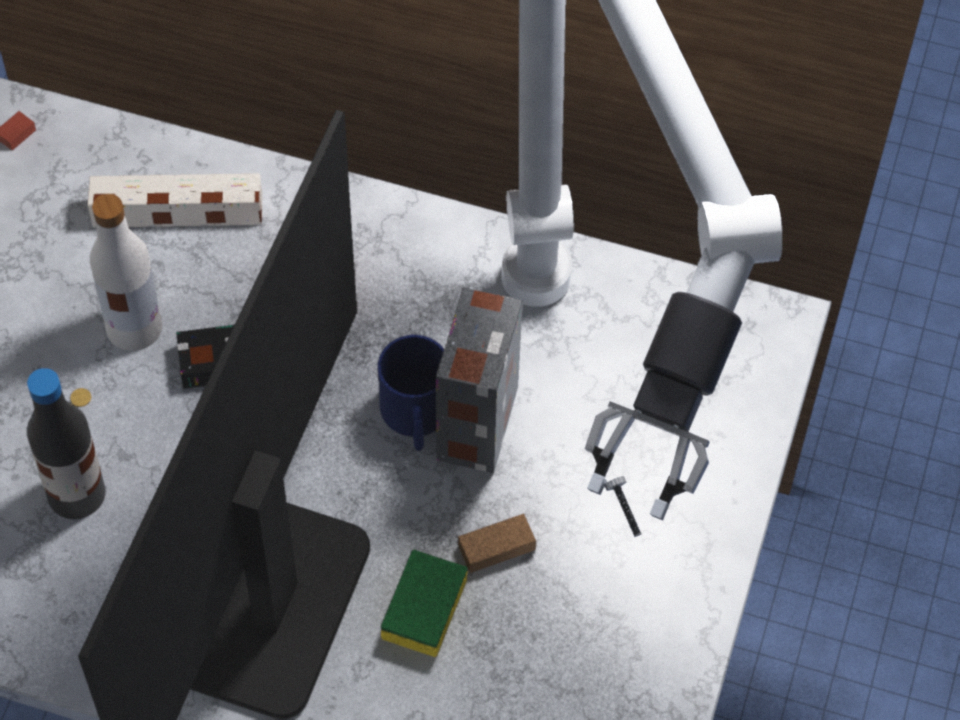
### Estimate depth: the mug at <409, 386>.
Looks like 8.2 ft.

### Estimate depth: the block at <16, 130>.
Looks like 8.7 ft.

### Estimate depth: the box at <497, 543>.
Looks like 7.9 ft.

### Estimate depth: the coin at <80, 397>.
Looks like 8.2 ft.

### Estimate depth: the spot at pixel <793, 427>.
Looks like 8.2 ft.

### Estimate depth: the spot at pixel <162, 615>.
Looks like 6.6 ft.

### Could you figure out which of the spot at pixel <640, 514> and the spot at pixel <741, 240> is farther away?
Looks like the spot at pixel <640, 514>.

